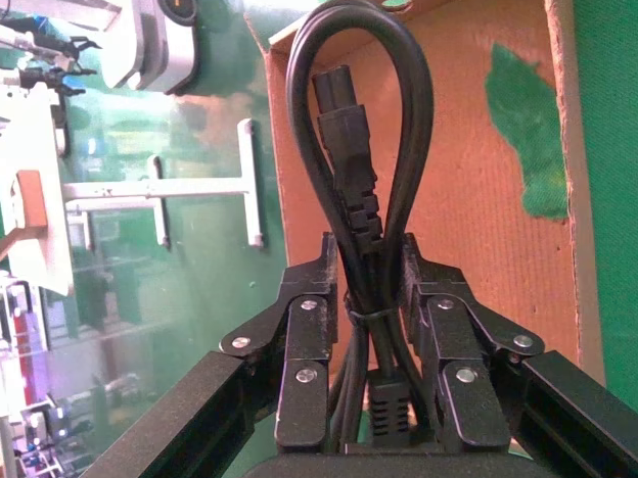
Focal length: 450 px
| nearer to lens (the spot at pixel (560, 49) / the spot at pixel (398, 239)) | The spot at pixel (398, 239) |
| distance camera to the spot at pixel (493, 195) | 0.263 m |
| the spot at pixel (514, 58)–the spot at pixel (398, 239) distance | 0.161 m |
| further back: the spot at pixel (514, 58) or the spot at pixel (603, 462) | The spot at pixel (514, 58) |
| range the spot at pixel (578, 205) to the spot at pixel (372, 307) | 0.127 m |
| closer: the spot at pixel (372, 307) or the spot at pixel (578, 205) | The spot at pixel (372, 307) |
